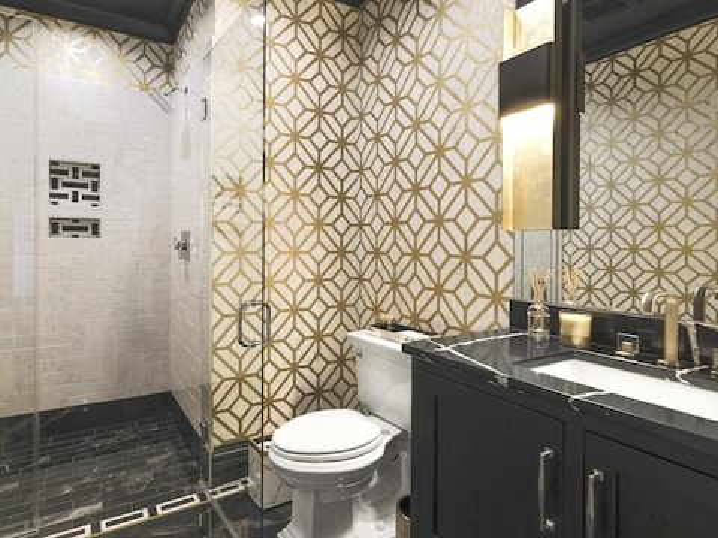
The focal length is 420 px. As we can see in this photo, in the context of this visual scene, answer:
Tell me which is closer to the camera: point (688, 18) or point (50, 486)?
point (688, 18)

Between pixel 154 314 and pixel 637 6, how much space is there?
228 centimetres

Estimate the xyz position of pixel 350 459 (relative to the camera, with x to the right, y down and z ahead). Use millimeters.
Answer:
(-38, 721, 1603)

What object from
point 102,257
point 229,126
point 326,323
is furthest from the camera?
point 326,323

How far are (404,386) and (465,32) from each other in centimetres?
158

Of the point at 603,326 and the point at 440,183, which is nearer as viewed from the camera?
the point at 603,326

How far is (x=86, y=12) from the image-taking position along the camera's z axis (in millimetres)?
2104

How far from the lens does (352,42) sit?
2.52 meters

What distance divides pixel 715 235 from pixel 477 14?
1.26 meters

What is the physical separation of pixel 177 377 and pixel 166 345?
20cm

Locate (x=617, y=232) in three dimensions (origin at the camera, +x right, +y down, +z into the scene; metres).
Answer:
(0.84, -0.12, 1.50)

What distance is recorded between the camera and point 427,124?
7.02ft

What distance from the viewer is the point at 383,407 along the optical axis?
194cm

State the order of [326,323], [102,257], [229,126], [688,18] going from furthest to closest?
[326,323], [102,257], [229,126], [688,18]

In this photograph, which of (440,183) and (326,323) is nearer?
(440,183)

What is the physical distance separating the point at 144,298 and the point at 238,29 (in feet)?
4.39

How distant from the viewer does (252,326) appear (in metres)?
1.69

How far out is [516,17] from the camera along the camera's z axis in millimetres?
1717

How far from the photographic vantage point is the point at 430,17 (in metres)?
2.11

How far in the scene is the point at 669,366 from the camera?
126 centimetres

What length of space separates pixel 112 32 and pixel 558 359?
8.71 feet

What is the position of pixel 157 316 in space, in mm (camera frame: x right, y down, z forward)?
(-1042, 244, 2076)

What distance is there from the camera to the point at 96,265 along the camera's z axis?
1990 mm
